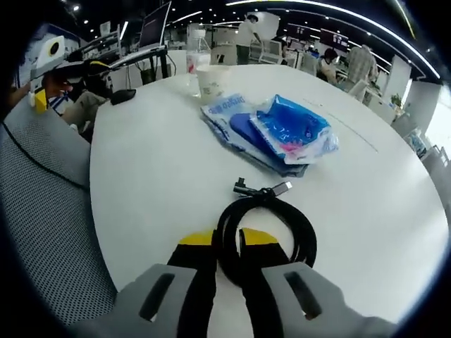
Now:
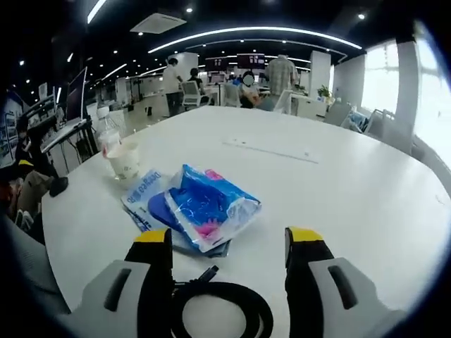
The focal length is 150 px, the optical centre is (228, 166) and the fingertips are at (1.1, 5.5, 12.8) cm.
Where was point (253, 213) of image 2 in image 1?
[331, 150]
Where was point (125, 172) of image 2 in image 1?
[211, 87]
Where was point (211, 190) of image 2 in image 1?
[303, 117]
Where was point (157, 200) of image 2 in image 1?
[241, 117]
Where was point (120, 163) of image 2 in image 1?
[209, 78]
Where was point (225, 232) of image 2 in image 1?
[309, 153]
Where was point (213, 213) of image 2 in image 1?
[298, 137]
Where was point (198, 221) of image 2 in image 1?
[283, 139]
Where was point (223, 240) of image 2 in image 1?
[304, 161]
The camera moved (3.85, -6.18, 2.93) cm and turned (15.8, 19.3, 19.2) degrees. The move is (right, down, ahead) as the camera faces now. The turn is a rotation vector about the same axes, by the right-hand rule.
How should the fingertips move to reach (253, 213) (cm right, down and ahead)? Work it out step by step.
Same point in image 1: (331, 150)
Lens distortion: too large to triangulate
Depth by eye ≈ 16.9 cm
Right of the camera ≈ 2.9 cm
Down from the camera ≈ 5.6 cm
Offset = (right, down, depth) − fingertips = (2.9, 5.6, 16.9) − (1.1, 5.5, 12.8) = (1.8, 0.1, 4.1) cm
Between the fingers? no
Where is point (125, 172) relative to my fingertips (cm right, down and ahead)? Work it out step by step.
Same point in image 1: (211, 87)
Lens distortion: too large to triangulate
Depth by eye ≈ 24.4 cm
Right of the camera ≈ -20.4 cm
Down from the camera ≈ 1.2 cm
Offset = (right, down, depth) − fingertips = (-20.4, 1.2, 24.4) − (1.1, 5.5, 12.8) = (-21.5, -4.3, 11.6) cm
Between the fingers? no
